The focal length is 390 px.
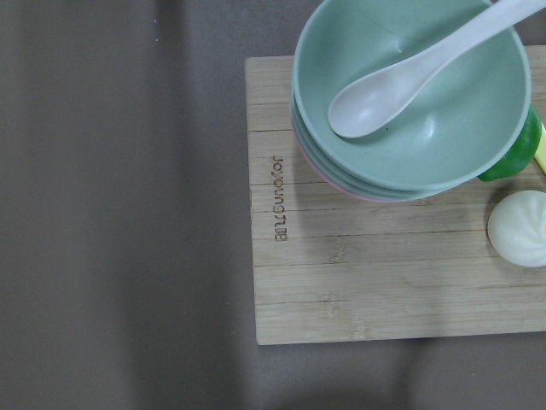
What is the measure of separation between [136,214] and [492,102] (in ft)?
0.919

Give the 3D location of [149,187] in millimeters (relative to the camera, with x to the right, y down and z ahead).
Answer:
(-107, -14, 339)

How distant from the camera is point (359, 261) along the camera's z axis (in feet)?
1.065

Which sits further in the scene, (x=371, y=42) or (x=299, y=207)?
(x=299, y=207)

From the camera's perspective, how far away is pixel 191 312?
1.094ft

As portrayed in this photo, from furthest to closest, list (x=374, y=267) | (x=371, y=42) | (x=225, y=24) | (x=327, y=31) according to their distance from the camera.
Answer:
(x=225, y=24) → (x=374, y=267) → (x=371, y=42) → (x=327, y=31)

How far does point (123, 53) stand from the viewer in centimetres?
34.5

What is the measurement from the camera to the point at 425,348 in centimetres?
33.0

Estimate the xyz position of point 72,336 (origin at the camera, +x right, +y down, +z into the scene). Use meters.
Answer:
(-0.171, 0.113, 0.333)

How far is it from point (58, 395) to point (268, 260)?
0.690 ft

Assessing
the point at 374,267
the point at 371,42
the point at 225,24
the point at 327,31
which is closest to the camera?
the point at 327,31

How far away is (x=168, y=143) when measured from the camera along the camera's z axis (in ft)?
1.117

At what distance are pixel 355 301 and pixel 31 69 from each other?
343mm

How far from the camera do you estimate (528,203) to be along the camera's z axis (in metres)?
0.302

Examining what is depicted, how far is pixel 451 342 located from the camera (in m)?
0.330

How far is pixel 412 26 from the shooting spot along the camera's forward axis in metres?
0.264

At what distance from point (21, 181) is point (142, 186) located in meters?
0.104

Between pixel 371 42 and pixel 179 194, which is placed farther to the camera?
pixel 179 194

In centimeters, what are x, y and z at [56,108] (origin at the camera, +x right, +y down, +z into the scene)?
(-18.9, -8.3, 34.3)

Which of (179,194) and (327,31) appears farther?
(179,194)

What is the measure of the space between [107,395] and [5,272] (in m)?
0.136

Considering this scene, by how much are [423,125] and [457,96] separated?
0.028 metres

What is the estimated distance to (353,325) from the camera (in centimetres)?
32.2
